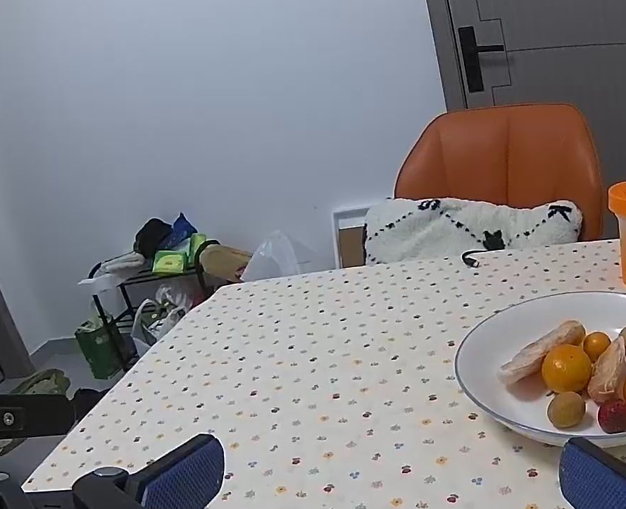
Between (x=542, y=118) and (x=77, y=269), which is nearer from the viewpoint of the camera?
(x=542, y=118)

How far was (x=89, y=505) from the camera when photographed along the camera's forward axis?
7.4 cm

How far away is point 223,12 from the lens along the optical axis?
1853 millimetres

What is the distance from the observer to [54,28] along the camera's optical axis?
206.6 cm

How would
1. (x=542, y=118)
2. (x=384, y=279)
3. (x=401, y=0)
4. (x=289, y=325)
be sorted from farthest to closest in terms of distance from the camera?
(x=401, y=0) > (x=542, y=118) > (x=384, y=279) > (x=289, y=325)

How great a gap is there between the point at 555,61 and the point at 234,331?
1502 millimetres

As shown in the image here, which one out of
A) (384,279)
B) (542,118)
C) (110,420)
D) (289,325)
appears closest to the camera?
(110,420)

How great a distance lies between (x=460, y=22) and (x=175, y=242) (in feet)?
4.493

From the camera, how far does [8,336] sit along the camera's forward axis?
8.282ft

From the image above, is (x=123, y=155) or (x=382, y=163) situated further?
(x=123, y=155)

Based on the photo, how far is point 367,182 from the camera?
1931mm

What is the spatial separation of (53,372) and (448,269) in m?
2.523

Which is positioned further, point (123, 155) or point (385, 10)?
point (123, 155)

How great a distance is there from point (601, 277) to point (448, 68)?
53.34 inches

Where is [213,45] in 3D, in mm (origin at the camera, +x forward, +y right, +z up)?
(1910, -404, 811)

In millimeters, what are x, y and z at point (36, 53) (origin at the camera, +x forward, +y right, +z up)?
(2133, -1336, 977)

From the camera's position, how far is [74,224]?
2.400 metres

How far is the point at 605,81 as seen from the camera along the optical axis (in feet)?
5.043

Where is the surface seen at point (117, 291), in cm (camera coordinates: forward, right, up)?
(229.1, -89.6, -14.8)

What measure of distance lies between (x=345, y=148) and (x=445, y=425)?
1.623 m

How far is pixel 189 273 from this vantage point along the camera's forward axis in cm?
204.9

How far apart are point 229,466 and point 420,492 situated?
6.21 inches

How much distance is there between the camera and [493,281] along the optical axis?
0.592 metres
